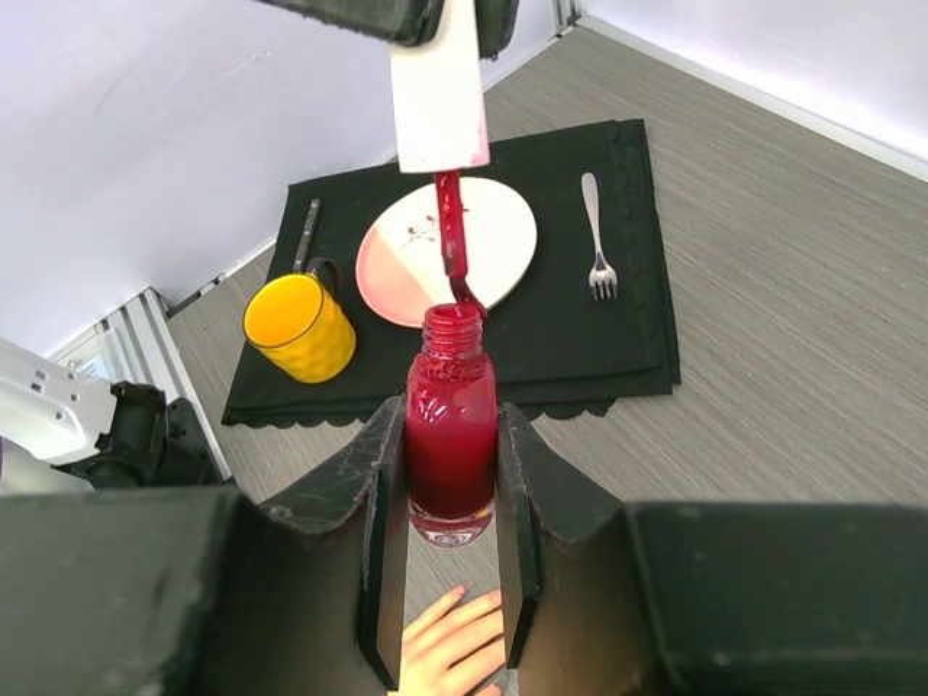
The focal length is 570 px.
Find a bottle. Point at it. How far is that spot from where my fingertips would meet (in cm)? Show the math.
Where the fingertips would meet: pixel (455, 416), depth ≈ 14.9 cm
Bottle: pixel (453, 376), depth ≈ 11.5 cm
Forward = object depth - fingertip depth = 11.5 - 14.9 = -3.4 cm
Right of the fingertips ≈ 0.0 cm
Down from the fingertips ≈ -1.2 cm
Straight-line distance = sqrt(forward^2 + right^2 + down^2) = sqrt((-3.4)^2 + 0.0^2 + (-1.2)^2) = 3.6 cm
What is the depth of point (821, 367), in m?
0.472
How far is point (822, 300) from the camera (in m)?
0.501
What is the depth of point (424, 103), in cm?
9.7
